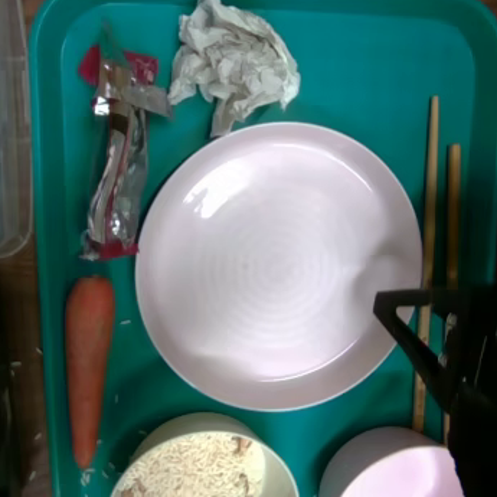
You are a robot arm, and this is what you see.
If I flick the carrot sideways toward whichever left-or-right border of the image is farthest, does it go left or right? right
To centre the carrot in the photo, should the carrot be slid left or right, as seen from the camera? right
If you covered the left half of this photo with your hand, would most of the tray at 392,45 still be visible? yes
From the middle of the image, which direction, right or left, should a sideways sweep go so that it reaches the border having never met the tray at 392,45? left
